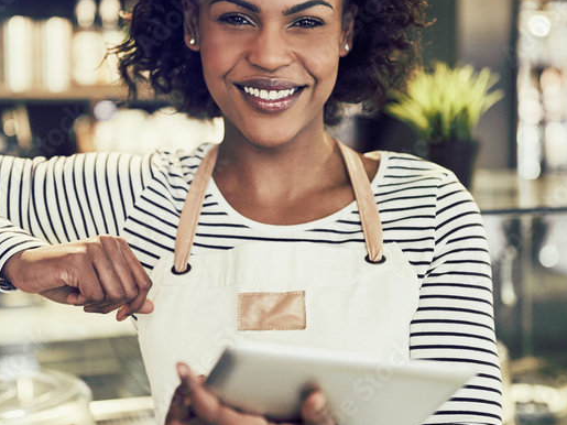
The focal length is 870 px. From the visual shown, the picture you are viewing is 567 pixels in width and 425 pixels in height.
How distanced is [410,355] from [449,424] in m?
0.09

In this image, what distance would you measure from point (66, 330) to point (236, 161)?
23.3 inches

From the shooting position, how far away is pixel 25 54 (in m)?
3.05

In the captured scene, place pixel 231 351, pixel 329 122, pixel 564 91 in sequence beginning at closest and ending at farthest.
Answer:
pixel 231 351
pixel 329 122
pixel 564 91

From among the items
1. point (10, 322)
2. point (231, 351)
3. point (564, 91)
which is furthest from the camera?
point (564, 91)

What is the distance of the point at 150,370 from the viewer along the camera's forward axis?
3.71ft

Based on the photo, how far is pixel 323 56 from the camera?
1077 mm

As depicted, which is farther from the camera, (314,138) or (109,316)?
(109,316)

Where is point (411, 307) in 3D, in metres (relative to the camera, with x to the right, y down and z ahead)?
(0.15, 0.12, 1.06)

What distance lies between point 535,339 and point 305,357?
4.01 feet

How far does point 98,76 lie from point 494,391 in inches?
93.3

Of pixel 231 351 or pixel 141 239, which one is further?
pixel 141 239

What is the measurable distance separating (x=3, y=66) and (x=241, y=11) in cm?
223

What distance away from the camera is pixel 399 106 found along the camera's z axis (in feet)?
5.68

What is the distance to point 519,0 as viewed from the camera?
10.7 feet

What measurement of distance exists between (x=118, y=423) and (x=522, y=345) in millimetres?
844

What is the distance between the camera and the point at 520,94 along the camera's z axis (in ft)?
11.3

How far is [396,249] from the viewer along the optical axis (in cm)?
110

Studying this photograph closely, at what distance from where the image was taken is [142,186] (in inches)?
46.7

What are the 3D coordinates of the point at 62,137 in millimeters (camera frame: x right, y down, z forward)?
(-802, -273, 3154)

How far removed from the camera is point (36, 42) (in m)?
3.06

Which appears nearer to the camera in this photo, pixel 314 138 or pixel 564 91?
pixel 314 138

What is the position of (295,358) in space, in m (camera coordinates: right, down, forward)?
(0.01, 0.12, 0.73)
